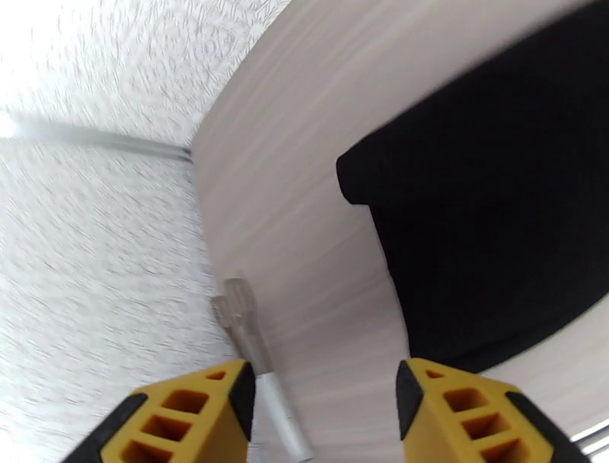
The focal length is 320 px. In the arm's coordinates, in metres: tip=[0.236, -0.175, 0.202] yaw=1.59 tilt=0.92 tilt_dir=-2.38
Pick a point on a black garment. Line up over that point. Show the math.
Black garment: pixel (483, 185)
Where the gripper would land: (473, 308)
Offset right in the image ≈ 0.014 m
Offset up in the image ≈ 0.102 m
Image right, in the arm's axes = (cos(yaw), sin(yaw)) = (cos(1.59), sin(1.59)) = (-0.019, 1.000)
Image up, in the arm's axes = (-sin(yaw), cos(yaw)) = (-1.000, -0.019)
Move = offset right · image right + offset up · image up = 0.014 · (-0.019, 1.000) + 0.102 · (-1.000, -0.019) = (-0.102, 0.012) m
New position = tip + move = (0.236, -0.175) + (-0.102, 0.012) = (0.134, -0.163) m
Length of the move = √((-0.102)² + 0.012²) = 0.103 m
Lined up already (within 0.02 m)? 0.103 ≥ 0.02, so no
